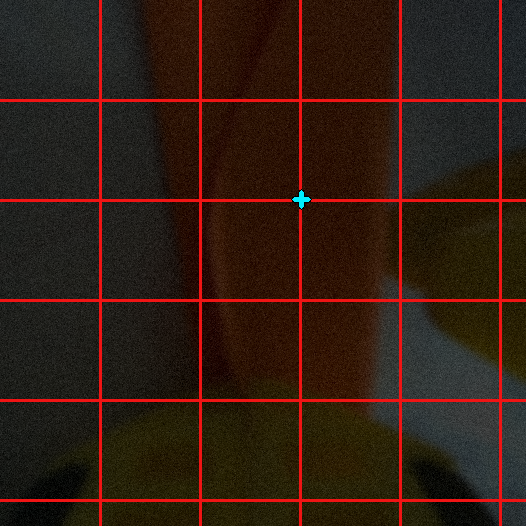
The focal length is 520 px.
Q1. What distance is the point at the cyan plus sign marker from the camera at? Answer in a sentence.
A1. The z-distance from the camera to the point at the cyan plus sign marker is 3.7 inches.

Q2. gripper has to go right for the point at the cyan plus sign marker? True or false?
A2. True.

